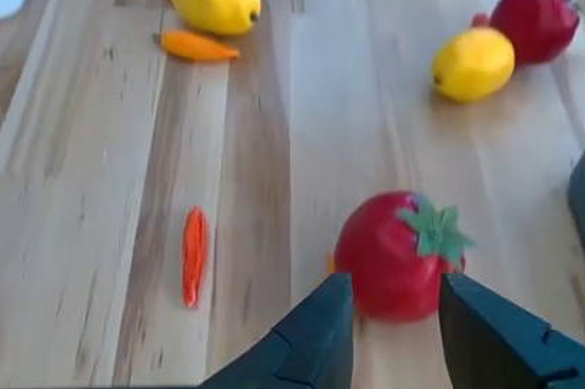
Prompt: How far away is the loose red fruit at pixel (x=394, y=252) from the hand's fingertips?
A. 2.7 inches
B. 4.3 inches
Response: B. 4.3 inches

